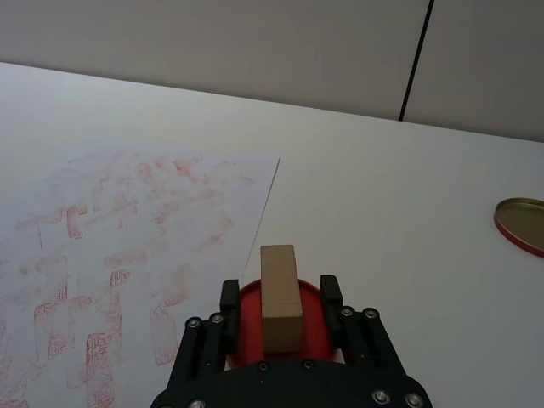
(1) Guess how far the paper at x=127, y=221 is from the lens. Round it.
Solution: 26 cm
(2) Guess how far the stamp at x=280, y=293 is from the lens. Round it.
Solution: 16 cm
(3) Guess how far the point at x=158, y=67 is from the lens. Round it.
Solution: 45 cm
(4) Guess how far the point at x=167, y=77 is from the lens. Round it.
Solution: 46 cm
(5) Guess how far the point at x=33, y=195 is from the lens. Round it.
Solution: 27 cm
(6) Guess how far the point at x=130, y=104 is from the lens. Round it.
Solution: 42 cm
